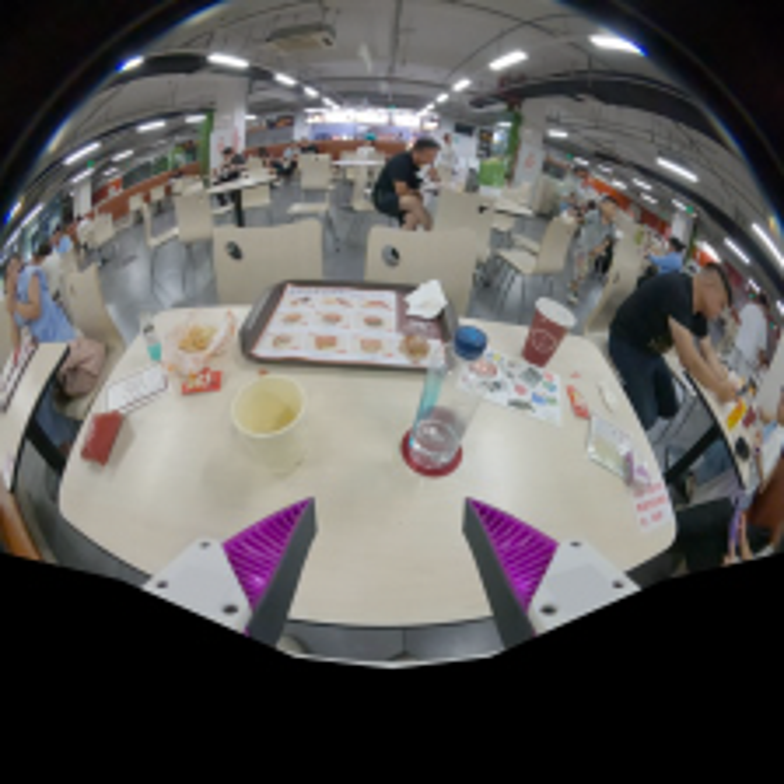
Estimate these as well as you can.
Scanning the picture right to left like Arabic text, which would you reach first, the red cup at pixel (551, 323) or the yellowish cup at pixel (267, 414)?
the red cup
Which way, rightward or leftward in the camera's view, must the red cup at pixel (551, 323) be slid to knock into the yellowish cup at pixel (267, 414)?
leftward
